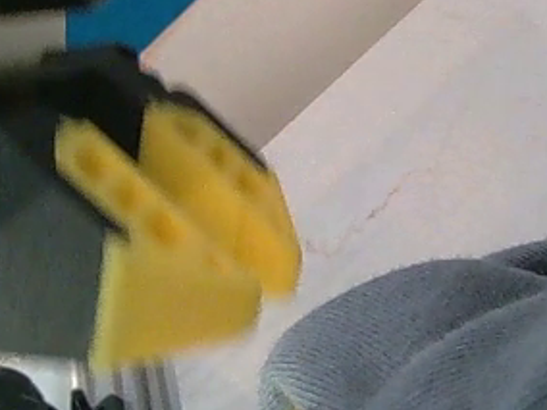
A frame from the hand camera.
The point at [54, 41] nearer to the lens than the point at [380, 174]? yes
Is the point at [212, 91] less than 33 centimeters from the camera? no
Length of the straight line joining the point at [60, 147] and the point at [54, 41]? 5.4 centimeters
